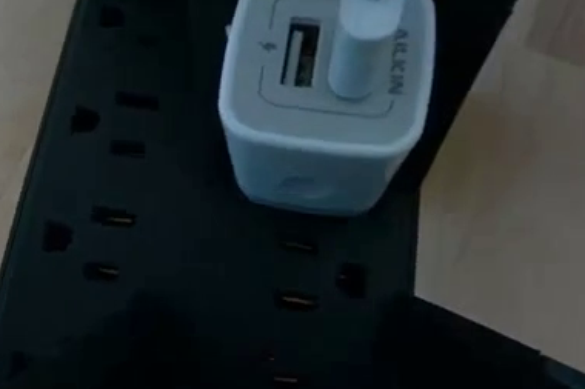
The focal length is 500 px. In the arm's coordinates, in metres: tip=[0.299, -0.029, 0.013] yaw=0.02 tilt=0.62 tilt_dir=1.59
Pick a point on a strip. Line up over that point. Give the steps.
Strip: pixel (179, 251)
Where the gripper would land: (274, 311)
Offset right in the image ≈ -0.021 m
Offset up in the image ≈ 0.011 m
Image right, in the arm's axes = (cos(yaw), sin(yaw)) = (cos(0.02), sin(0.02)) = (1.000, 0.020)
Image up, in the arm's axes = (-sin(yaw), cos(yaw)) = (-0.020, 1.000)
Move = offset right · image right + offset up · image up = -0.021 · (1.000, 0.020) + 0.011 · (-0.020, 1.000) = (-0.021, 0.011) m
Target = tip + move = (0.299, -0.029) + (-0.021, 0.011) = (0.278, -0.018) m
Length of the move = √((-0.021)² + 0.011²) = 0.024 m
Lined up to begin with (within 0.02 m)? 0.024 ≥ 0.02, so no
